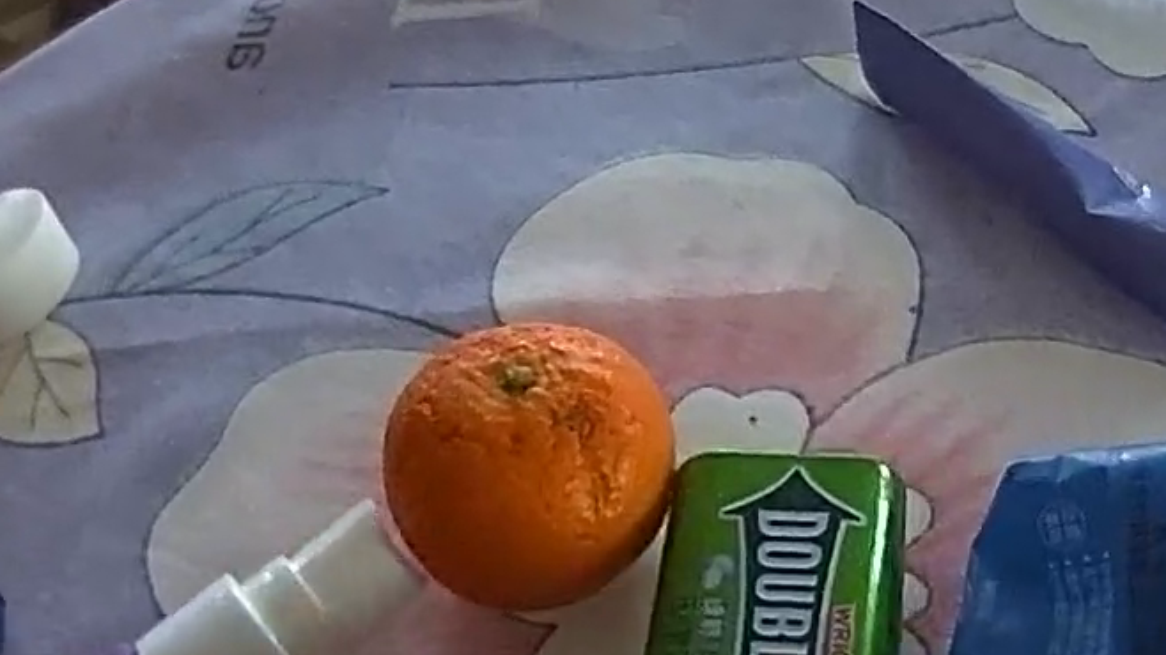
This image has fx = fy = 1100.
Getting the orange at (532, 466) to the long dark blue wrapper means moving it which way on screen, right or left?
Right
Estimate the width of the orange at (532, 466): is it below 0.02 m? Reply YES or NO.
NO
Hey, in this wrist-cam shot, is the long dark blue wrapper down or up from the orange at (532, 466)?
Up
